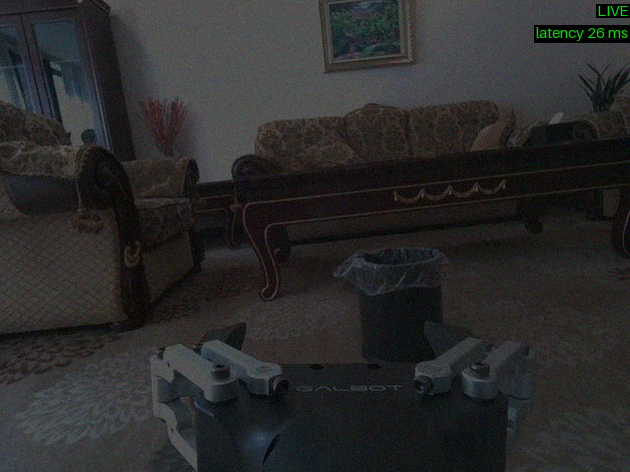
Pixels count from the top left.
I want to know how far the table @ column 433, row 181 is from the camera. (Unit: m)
1.53
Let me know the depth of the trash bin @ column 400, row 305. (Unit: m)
0.91
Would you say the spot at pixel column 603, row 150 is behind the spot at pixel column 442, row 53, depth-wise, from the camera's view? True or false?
False
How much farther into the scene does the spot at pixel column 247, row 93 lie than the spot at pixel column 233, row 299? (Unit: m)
1.76
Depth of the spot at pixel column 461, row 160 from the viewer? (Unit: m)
1.46
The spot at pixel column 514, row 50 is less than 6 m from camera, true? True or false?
True
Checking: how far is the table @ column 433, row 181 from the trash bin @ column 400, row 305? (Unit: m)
0.77
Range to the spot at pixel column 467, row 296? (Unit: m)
1.39
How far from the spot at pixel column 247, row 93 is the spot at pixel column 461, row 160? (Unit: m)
2.48
